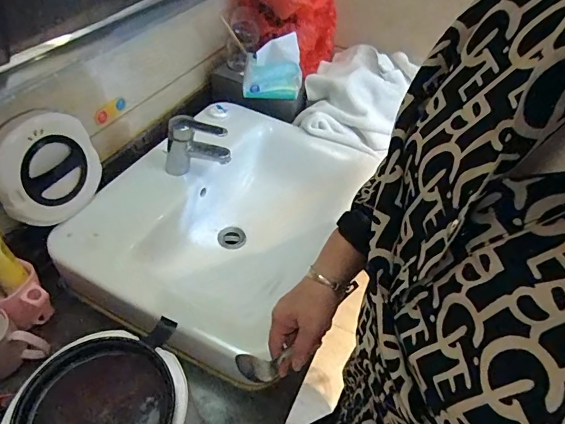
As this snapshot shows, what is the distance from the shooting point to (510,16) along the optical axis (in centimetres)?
22.0

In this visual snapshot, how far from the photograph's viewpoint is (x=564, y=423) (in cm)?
14.2

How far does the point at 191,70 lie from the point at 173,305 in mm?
557

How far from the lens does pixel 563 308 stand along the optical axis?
0.484ft

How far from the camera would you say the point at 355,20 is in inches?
40.16

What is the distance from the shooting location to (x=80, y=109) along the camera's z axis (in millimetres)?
681

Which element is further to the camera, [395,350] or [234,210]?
[234,210]

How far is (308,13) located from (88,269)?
74.8cm

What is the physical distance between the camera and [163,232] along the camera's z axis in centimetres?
73.0

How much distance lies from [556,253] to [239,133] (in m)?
0.775

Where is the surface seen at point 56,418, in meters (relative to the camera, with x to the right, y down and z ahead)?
(-0.227, 0.207, 0.407)

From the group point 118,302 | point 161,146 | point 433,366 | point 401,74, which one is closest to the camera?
point 433,366

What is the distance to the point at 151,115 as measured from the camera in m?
0.871

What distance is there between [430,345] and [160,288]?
0.514 metres

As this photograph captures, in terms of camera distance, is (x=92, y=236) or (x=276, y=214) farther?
(x=276, y=214)

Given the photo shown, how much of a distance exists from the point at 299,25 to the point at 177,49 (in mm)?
304

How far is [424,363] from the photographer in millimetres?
219

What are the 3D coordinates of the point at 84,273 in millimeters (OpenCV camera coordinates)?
(-303, 94, 619)

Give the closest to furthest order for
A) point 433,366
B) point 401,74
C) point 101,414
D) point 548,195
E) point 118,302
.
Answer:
point 548,195
point 433,366
point 101,414
point 118,302
point 401,74

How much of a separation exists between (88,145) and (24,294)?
254 millimetres

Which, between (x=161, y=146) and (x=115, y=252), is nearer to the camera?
(x=115, y=252)

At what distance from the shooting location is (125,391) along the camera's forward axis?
0.433 metres

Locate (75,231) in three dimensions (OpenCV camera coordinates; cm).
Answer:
(-33.9, 3.2, 66.3)
